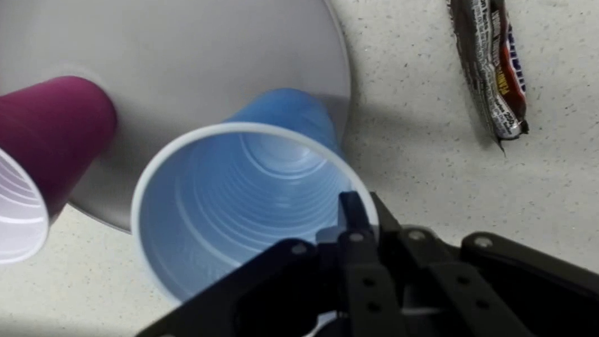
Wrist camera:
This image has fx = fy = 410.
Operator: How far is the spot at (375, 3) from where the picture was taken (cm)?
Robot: Along the camera's viewing axis, the spot at (375, 3) is 27.0 centimetres out.
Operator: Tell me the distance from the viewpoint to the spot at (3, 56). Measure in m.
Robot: The distance from the camera to the spot at (3, 56) is 0.282 metres.
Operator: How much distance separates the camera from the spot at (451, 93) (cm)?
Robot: The spot at (451, 93) appears at a camera distance of 30.0 centimetres.
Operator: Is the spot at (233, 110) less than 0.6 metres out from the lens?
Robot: yes
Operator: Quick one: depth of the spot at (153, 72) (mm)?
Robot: The z-distance from the camera to the spot at (153, 72) is 293 millimetres.
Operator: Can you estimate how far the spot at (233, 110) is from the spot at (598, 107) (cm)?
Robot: Taking depth into account, the spot at (598, 107) and the spot at (233, 110) are 26.6 centimetres apart.
